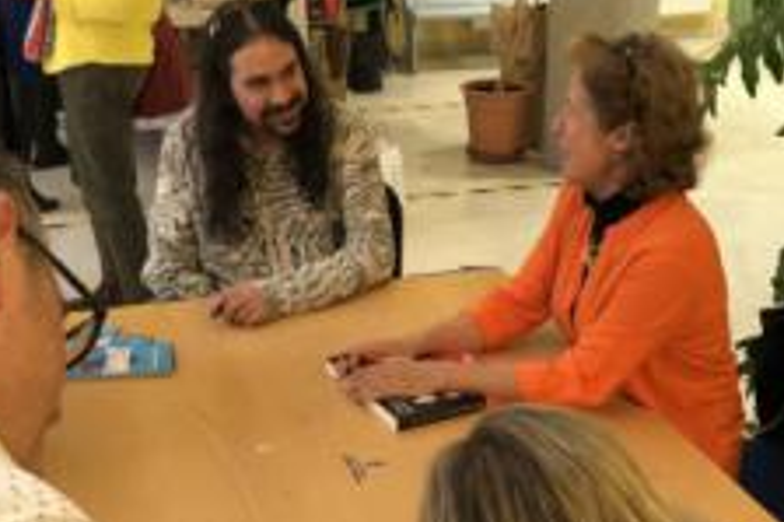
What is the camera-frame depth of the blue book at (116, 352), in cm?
202.4
